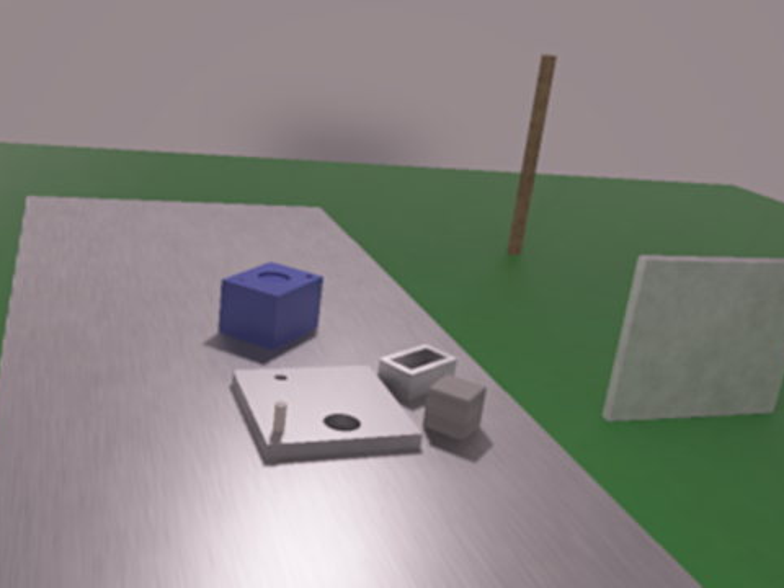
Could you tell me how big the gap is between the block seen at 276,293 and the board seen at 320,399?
7.8cm.
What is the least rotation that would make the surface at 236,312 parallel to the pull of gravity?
0 deg.
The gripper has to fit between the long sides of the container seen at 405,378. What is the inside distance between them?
3.2cm.
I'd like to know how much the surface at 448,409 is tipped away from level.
90 deg.
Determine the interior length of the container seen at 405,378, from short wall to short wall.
6.2cm.
